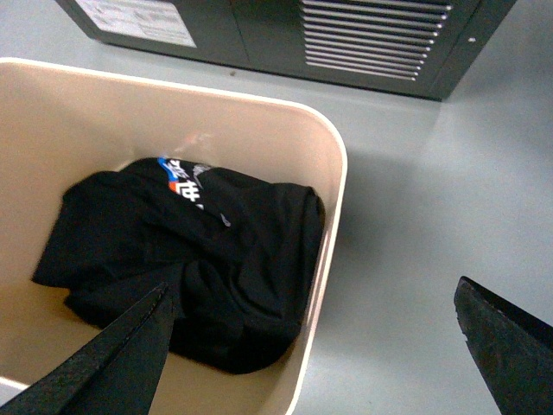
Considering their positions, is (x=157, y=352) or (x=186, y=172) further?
(x=186, y=172)

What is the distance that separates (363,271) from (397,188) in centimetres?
12.4

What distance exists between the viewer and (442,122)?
1.602ft

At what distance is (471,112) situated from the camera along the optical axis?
0.49 metres

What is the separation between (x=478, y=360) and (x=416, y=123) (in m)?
0.46

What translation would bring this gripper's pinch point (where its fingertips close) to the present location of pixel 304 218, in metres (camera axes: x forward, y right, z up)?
(0.290, 0.024, 0.015)

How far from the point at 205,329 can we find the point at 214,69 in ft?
1.31

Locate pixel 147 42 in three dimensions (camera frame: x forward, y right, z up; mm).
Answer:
(534, -202, 264)

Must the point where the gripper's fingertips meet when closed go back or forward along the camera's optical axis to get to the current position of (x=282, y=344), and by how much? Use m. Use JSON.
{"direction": "forward", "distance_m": 0.284}

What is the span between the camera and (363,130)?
49.9cm

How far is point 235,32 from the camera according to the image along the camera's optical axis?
1.478 ft

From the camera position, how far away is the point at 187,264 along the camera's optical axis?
0.40 metres

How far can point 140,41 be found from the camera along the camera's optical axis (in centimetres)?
53.4

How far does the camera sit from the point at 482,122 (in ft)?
1.58

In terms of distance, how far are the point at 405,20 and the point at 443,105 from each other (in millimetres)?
174

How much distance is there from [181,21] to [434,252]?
0.45m

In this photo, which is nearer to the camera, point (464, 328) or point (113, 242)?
point (464, 328)

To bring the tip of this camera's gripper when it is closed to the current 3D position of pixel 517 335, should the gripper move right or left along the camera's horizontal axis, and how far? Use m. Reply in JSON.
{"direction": "right", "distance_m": 0.046}

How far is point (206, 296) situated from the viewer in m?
0.40

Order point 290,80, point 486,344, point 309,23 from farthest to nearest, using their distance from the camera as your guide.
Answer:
point 290,80
point 309,23
point 486,344

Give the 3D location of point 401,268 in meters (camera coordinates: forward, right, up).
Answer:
(0.446, 0.162, -0.074)

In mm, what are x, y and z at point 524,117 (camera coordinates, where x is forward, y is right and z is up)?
(476, 346, 132)

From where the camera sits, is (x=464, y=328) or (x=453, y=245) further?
(x=453, y=245)

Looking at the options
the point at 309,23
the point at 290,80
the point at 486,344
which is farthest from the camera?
the point at 290,80

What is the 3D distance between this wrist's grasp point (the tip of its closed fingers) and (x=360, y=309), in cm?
36.8

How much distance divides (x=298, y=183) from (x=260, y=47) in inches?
7.97

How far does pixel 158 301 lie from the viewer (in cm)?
8.9
